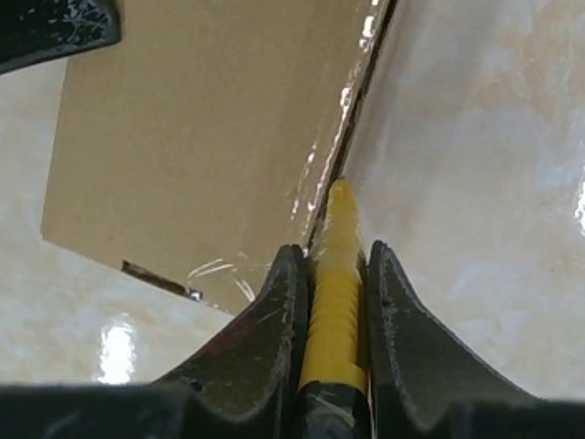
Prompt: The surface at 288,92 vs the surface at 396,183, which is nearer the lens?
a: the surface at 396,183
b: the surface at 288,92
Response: b

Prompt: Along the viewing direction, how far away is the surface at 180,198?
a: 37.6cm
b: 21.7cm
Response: b

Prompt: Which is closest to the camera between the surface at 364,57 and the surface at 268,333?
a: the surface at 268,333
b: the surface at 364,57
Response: a

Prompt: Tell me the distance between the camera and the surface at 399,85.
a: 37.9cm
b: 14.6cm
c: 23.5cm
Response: c

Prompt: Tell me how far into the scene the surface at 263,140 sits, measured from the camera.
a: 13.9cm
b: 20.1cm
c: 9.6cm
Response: b

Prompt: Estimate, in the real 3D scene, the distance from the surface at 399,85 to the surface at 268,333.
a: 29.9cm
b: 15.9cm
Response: b

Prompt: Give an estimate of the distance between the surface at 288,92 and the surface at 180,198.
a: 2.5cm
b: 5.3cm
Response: b

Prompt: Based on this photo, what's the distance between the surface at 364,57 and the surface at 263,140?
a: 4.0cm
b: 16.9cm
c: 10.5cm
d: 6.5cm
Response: a

